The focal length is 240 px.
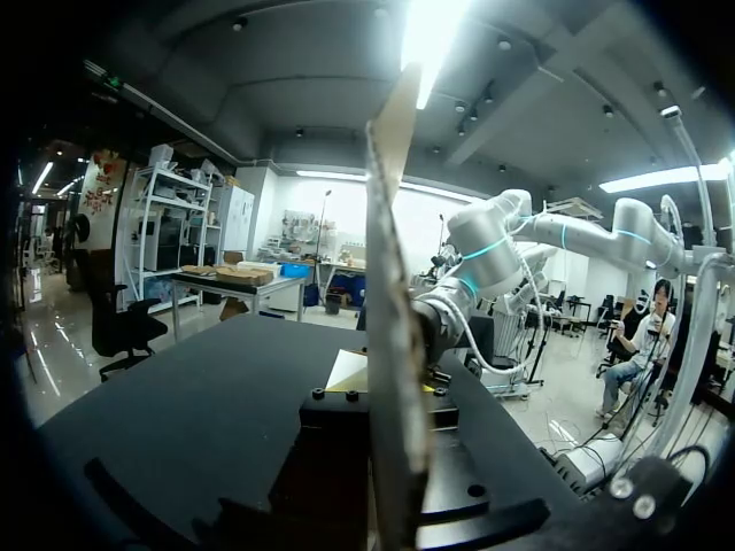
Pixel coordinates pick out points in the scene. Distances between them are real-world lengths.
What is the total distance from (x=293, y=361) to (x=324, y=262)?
3.97 m

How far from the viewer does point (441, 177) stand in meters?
4.20

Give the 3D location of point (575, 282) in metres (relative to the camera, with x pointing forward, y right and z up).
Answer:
(4.205, 4.569, 0.023)

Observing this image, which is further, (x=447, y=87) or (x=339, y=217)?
(x=339, y=217)

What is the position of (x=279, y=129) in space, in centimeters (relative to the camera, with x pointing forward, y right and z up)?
(360.2, -186.1, 293.0)

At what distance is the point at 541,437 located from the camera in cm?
108.8

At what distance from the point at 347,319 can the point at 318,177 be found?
3.05m

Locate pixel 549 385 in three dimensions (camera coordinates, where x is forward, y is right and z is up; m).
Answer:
(1.826, 1.728, -1.022)

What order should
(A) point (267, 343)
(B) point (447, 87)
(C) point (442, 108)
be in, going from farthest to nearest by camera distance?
(C) point (442, 108), (B) point (447, 87), (A) point (267, 343)

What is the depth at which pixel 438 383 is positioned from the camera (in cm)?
30.7

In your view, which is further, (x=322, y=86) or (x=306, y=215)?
(x=306, y=215)

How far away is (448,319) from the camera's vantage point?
38.4cm

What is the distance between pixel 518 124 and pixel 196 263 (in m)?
4.96

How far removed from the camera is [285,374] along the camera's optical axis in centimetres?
41.8

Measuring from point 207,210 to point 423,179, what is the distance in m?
3.70

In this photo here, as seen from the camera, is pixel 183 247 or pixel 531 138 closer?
pixel 183 247

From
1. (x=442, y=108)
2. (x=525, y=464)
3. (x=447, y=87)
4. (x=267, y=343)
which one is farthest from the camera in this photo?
(x=442, y=108)

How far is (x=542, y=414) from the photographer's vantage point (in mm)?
1352

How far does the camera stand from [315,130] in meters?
3.72

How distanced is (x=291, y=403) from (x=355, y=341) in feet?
1.10

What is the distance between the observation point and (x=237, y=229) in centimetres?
341.4

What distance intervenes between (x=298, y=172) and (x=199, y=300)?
3.11 m

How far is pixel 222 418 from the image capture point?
24.8 cm
